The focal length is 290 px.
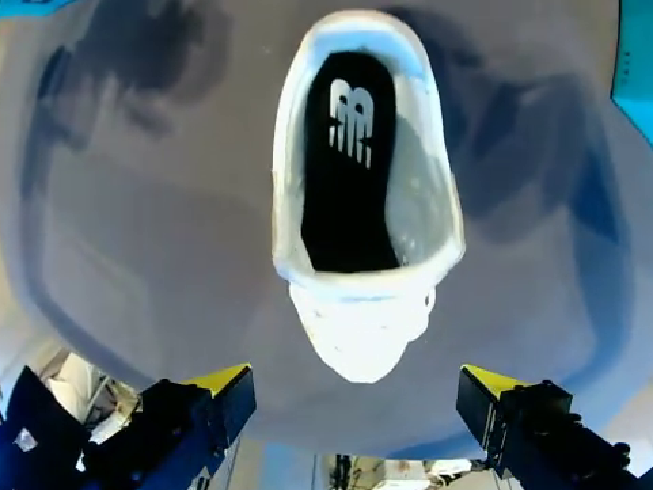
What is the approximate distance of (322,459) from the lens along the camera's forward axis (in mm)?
701

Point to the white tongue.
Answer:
(361,325)

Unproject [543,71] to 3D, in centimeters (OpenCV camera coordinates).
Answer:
(18.5, -16.2, 16.3)

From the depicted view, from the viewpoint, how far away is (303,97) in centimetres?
13.0

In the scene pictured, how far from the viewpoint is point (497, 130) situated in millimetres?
195

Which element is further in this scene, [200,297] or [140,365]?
[140,365]

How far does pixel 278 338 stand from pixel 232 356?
75 mm

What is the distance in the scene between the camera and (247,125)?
8.51 inches

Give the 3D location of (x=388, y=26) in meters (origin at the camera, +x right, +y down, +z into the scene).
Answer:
(0.021, -0.086, 0.086)

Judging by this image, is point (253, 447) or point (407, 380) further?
point (253, 447)

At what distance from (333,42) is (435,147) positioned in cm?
7.2

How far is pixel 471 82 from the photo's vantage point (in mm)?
182

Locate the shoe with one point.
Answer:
(436, 211)

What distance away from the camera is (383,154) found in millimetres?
177

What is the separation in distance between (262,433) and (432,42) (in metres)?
0.56

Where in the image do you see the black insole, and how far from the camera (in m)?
(345, 170), 0.185 m

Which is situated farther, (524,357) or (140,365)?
(140,365)

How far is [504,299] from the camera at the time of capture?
25.7cm

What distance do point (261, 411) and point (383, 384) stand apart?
0.634 ft

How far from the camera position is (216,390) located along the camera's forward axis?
3.22 inches
